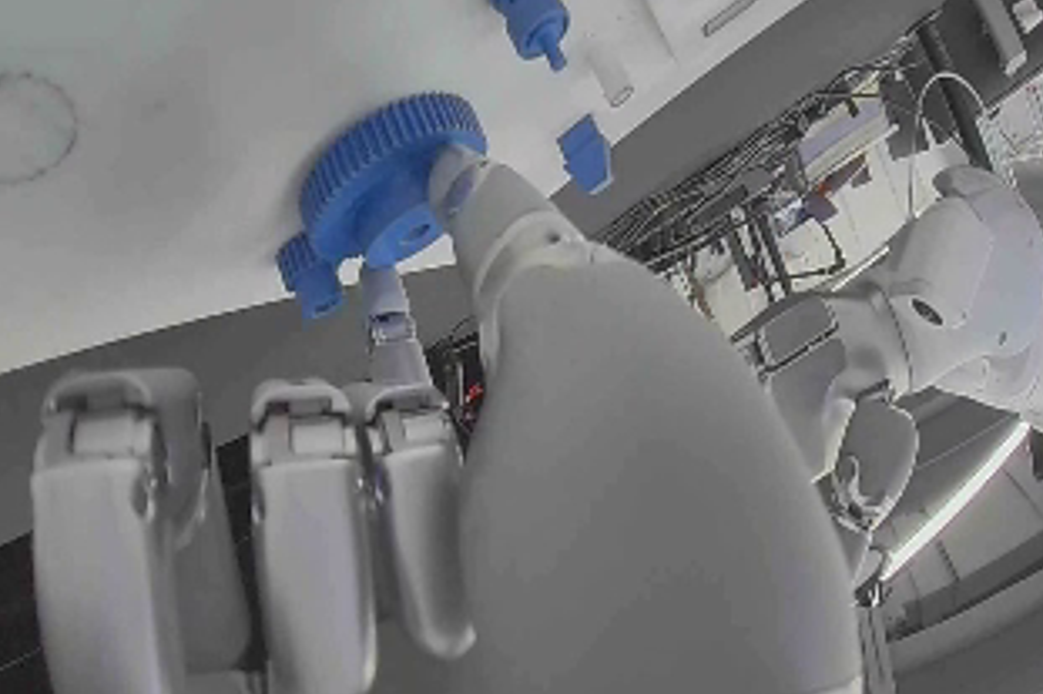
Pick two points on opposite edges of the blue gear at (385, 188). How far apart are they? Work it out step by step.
Real span ~ 5.6 cm
Opposite edges: (309, 240), (479, 126)
Span in pixels = sqrt((479 - 309)**2 + (240 - 126)**2) = 205 px
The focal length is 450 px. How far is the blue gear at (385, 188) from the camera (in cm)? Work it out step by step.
Depth = focal length * real span / span in pixels = 450 * 5.6 / 205 = 12.3 cm
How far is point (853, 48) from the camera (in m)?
0.342
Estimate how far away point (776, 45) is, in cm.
23.7
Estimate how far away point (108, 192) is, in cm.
7.4
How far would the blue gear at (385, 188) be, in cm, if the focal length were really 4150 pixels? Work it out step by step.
Depth = focal length * real span / span in pixels = 4150 * 5.6 / 205 = 113.4 cm
